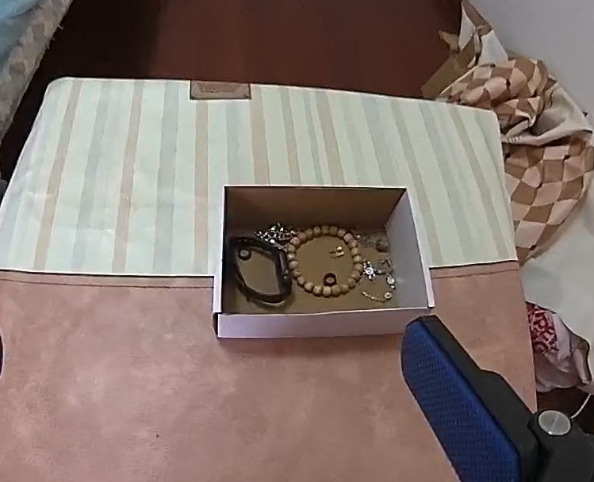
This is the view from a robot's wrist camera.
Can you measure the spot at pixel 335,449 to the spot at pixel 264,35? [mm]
1182 mm.
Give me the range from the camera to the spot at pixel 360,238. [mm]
500 mm.
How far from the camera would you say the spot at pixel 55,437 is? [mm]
364 mm.
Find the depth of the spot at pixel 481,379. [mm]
94 mm.
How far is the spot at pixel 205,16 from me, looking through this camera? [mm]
1309 mm.
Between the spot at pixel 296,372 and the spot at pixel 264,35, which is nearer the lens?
The spot at pixel 296,372.
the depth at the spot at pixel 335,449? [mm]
401 mm.
